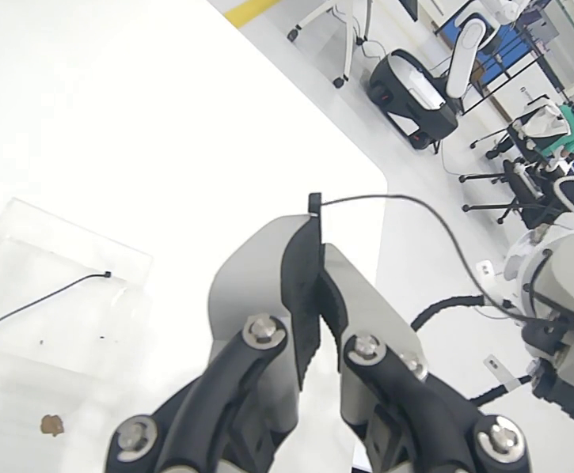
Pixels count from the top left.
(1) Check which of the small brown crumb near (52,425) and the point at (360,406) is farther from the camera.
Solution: The small brown crumb near (52,425) lies farther out.
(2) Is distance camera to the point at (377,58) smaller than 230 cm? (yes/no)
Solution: no
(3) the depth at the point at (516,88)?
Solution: That's 409.5 cm.
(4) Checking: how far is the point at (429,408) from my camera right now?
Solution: Roughly 7.0 cm from the viewpoint.
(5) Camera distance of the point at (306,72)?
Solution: Estimated at 239.5 cm.
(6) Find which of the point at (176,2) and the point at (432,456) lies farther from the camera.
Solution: That would be the point at (176,2).
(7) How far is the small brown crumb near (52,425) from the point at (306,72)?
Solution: Around 246.6 cm, point to point.
